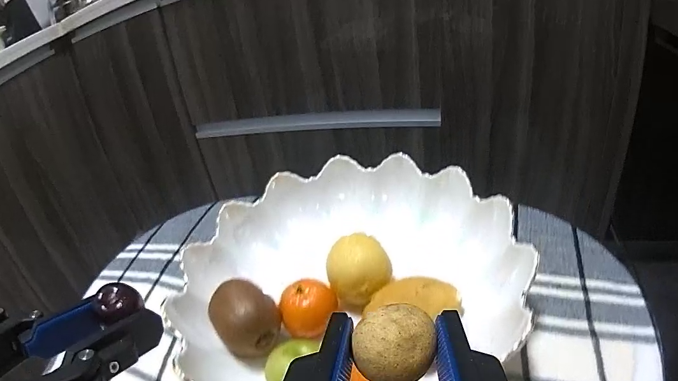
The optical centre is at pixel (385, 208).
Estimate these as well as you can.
- Determine the 3D coordinates of the dark purple plum in the camera frame, defined as x right, y down, z forward, and express them in centimeters.
= (-12.2, 3.6, 14.1)
- x, y, z in centimeters of the kiwi relative to the camera (x right, y down, z forward)?
= (-10.7, 7.1, 26.3)
- Give the position of the yellow lemon in the camera frame (x right, y down, z forward), in centimeters.
= (-2.6, 3.8, 29.6)
